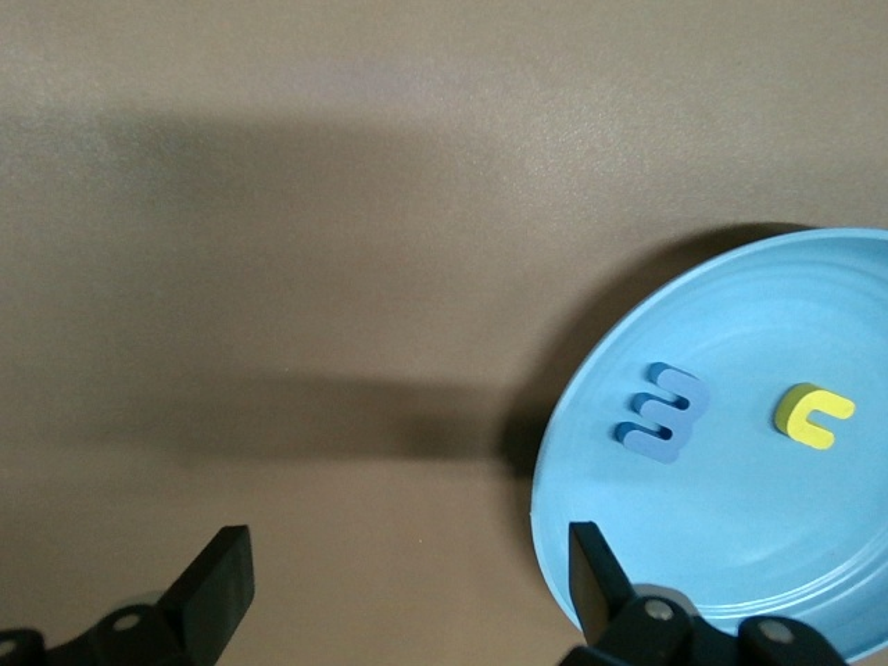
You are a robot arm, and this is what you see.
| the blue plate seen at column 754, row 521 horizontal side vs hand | right |
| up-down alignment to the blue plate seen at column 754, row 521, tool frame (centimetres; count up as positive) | -2.9 |
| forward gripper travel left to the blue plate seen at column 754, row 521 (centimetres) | 6.3 |
